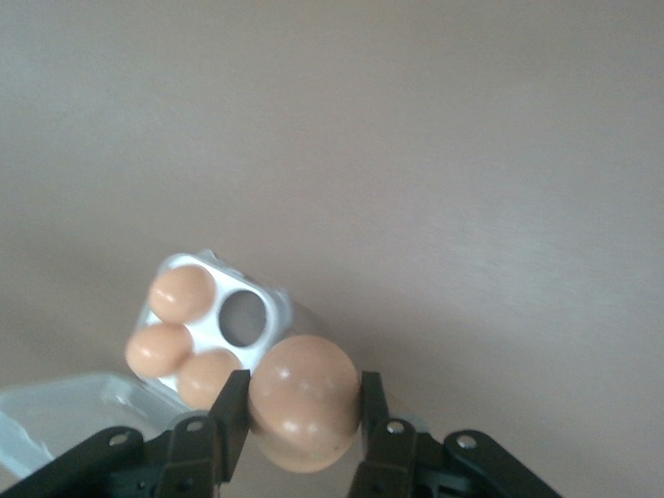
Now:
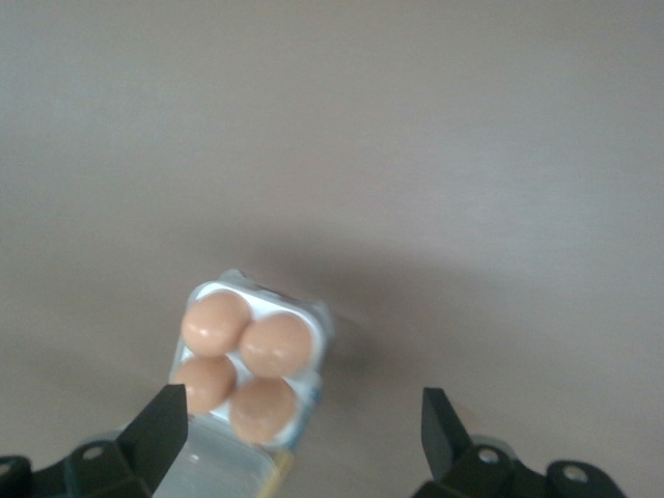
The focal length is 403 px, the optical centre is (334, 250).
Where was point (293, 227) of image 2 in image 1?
[268, 218]
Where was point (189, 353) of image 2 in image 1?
[152, 317]
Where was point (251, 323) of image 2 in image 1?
[214, 298]
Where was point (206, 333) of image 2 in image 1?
[172, 301]
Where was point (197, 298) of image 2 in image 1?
[169, 266]
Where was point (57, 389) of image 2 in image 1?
[28, 349]
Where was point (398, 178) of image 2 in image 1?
[369, 183]
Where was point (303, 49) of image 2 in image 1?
[299, 61]
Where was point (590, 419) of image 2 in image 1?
[525, 432]
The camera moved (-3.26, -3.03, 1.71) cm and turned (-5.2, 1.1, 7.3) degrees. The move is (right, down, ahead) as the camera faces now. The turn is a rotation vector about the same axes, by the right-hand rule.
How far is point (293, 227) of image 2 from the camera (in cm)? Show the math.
Match in image 1: (268, 218)
Lens distortion: small
Without the rotation = (268, 218) rotated by (5.2, -1.1, -7.3) degrees = (253, 190)
Parallax in x = 253 − 293 = -40 px
Pixels from centre = 253 − 334 = -81 px
Depth = (focal length × move right − pixels from centre × move ahead) / parallax = (403 × (-3.26) − (-81) × 1.71) / (-40) = (-1313.78 − (-138.51)) / (-40) = -1175.27 / (-40) = 29.4 cm
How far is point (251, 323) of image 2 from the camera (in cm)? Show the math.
Match in image 1: (214, 298)
Lens distortion: small
Without the rotation = (214, 298) rotated by (5.2, -1.1, -7.3) degrees = (211, 277)
Parallax in y = 277 − 323 = -46 px
Pixels from centre = 277 − 250 = 27 px
Depth = (focal length × move down − pixels from centre × move ahead) / parallax = (403 × (-3.03) − 27 × 1.71) / (-46) = (-1221.09 − 46.17) / (-46) = -1267.26 / (-46) = 27.5 cm
